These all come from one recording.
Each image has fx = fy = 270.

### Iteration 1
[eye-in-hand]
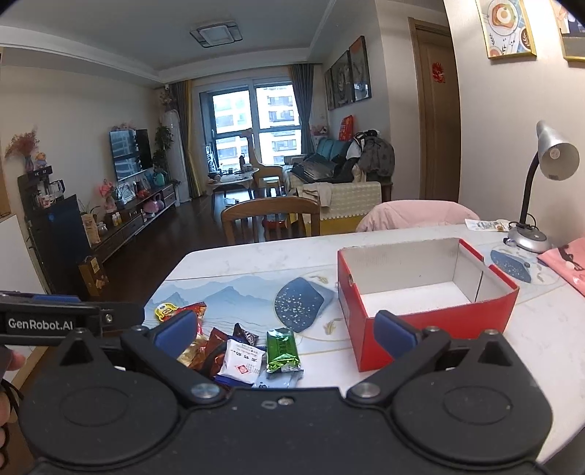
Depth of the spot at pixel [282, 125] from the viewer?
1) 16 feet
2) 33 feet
1

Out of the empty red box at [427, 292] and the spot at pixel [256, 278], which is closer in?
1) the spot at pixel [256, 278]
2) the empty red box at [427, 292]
2

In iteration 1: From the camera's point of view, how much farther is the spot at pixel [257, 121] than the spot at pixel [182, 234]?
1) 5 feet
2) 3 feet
1


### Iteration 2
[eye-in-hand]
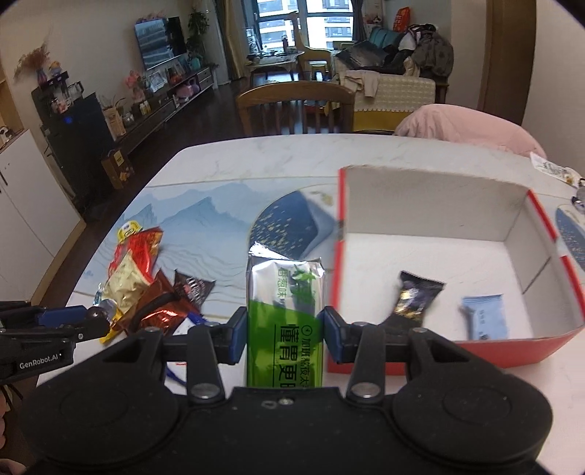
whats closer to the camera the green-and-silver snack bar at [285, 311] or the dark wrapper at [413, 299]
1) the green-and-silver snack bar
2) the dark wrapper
1

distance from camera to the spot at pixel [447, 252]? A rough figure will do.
1 foot

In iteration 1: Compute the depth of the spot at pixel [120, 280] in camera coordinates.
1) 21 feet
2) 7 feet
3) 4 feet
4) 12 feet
2

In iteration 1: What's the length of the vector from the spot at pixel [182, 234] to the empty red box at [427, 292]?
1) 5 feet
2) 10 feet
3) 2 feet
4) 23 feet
2

